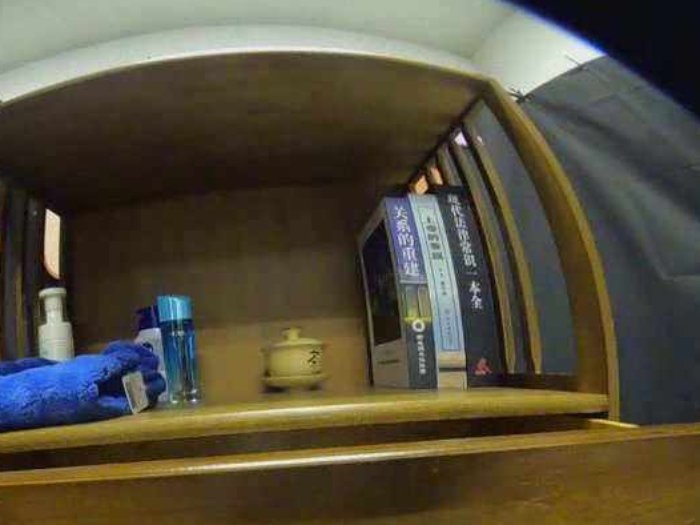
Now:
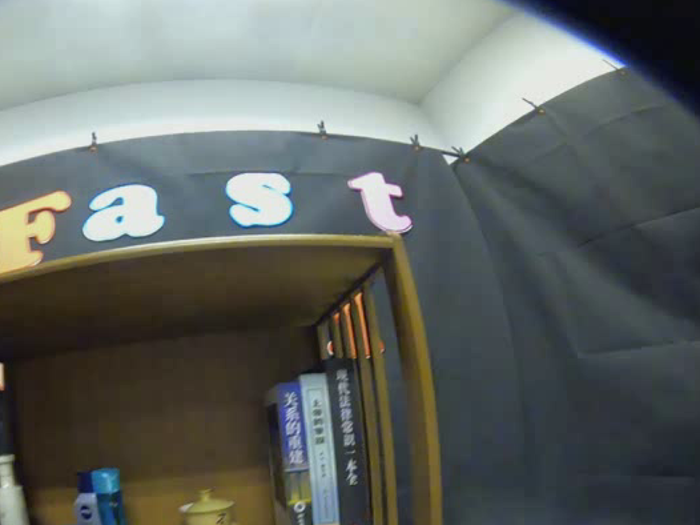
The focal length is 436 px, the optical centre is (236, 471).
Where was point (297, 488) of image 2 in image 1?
[414, 304]
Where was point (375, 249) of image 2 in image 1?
[473, 81]
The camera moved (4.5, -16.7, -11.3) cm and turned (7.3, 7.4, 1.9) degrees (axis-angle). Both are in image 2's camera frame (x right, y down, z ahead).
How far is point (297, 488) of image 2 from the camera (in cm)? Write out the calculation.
Same point in image 1: (414, 304)
Lens distortion: too large to triangulate
Estimated depth ≈ 53.6 cm
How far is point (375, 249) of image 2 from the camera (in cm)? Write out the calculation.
Same point in image 1: (473, 81)
Lens distortion: too large to triangulate
Estimated depth ≈ 37.5 cm
